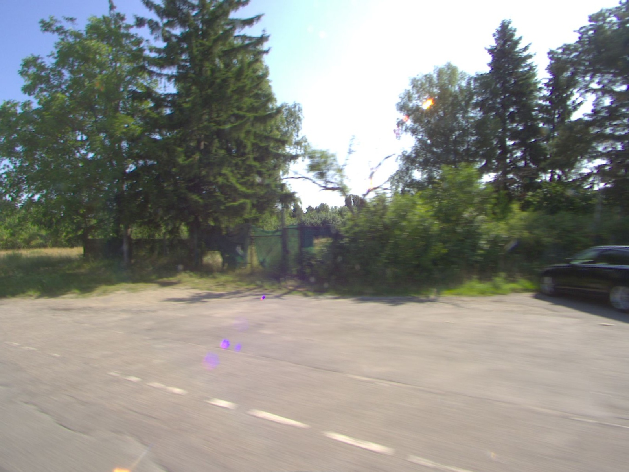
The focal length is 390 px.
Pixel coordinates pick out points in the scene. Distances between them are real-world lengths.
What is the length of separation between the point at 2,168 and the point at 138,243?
9191 millimetres

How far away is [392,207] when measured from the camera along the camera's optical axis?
46.5 feet

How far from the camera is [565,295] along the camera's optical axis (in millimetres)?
12070

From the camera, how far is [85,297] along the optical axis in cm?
1139

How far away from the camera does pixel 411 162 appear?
115 feet

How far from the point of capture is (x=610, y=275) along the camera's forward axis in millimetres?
9347

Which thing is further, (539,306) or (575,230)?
(575,230)

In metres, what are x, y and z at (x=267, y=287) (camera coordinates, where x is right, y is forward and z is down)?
(-1.57, 12.79, 1.65)

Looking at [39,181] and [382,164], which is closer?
[382,164]

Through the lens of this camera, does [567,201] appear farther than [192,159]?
Yes

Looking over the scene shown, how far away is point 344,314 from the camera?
8.96 metres

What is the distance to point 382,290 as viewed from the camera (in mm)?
12223

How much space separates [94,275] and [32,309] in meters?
6.54

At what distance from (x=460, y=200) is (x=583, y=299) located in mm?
4527

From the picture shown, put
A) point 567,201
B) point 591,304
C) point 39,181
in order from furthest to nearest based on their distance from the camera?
point 567,201, point 39,181, point 591,304

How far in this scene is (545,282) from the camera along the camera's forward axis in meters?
12.0

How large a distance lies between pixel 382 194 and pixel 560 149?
63.3ft

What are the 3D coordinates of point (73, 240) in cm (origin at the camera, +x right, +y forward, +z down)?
(-1439, 2248, 26)

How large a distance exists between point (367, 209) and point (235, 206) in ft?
17.2

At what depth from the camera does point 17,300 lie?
36.6 ft

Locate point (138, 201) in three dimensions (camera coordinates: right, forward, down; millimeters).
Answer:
(-8058, 17462, -1518)

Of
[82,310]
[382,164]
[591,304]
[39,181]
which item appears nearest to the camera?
[82,310]

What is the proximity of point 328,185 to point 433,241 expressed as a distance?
4.17 meters
